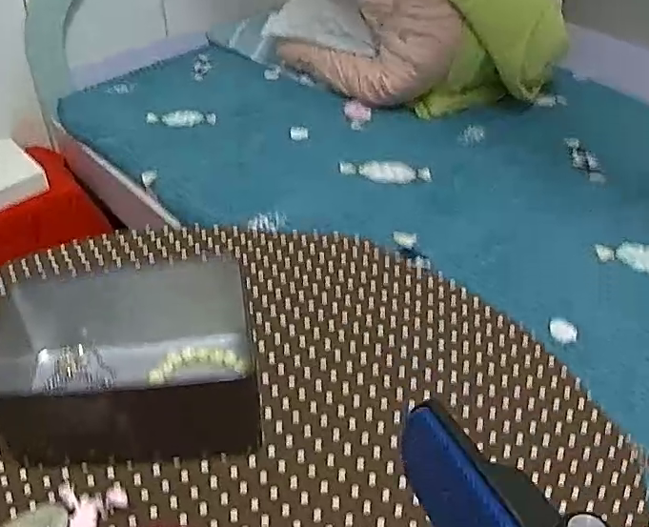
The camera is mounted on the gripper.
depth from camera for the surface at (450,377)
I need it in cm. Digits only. 35.7
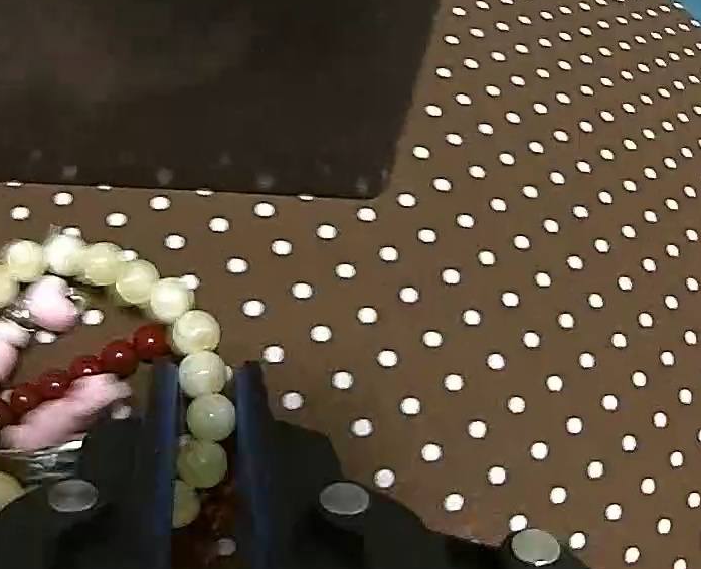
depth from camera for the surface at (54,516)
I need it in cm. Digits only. 7.2
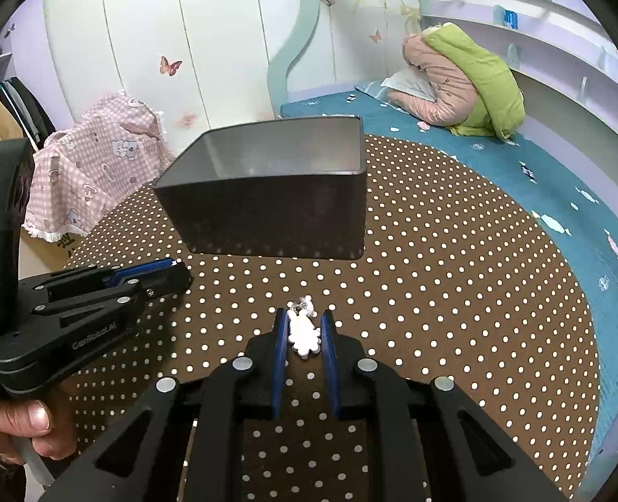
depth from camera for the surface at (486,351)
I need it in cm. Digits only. 11.4
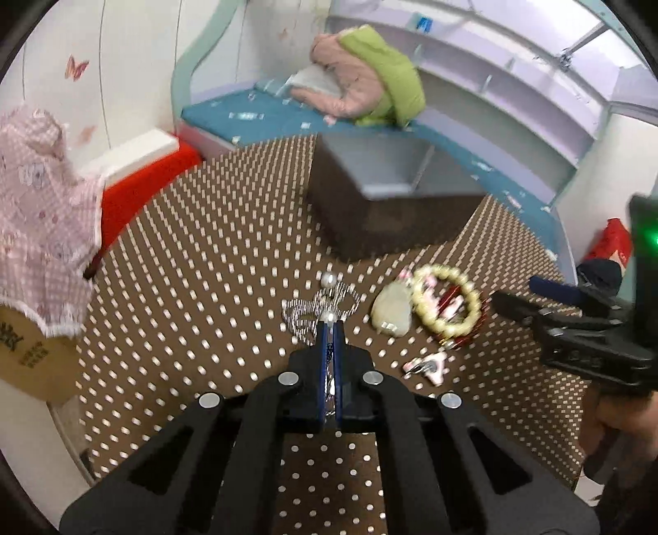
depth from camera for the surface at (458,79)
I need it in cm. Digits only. 106.2
